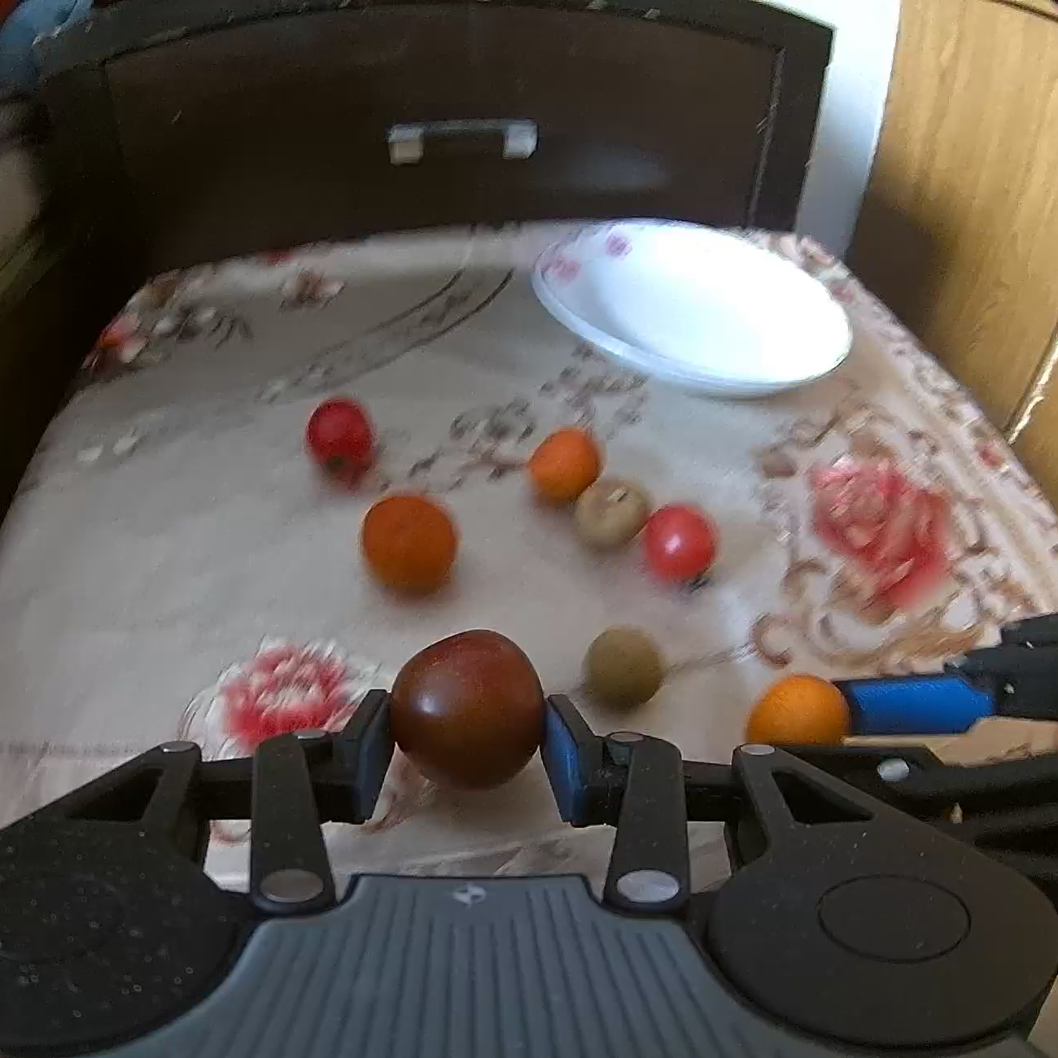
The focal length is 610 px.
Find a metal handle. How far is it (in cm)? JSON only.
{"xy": [406, 141], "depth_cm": 31.0}
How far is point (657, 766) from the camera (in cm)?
9.2
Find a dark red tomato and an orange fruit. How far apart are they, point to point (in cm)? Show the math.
Dark red tomato: pixel (677, 534), depth: about 21.1 cm
Orange fruit: pixel (406, 538), depth: about 20.7 cm
Difference across the image: about 9.7 cm
Depth difference = 21.1 - 20.7 = 0.4 cm
Distance = sqrt(difference across the image^2 + depth difference^2) = sqrt(9.7^2 + 0.4^2) = 9.7 cm
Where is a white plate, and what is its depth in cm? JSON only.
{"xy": [696, 306], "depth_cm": 33.6}
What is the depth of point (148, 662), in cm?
19.9
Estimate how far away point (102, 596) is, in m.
0.216
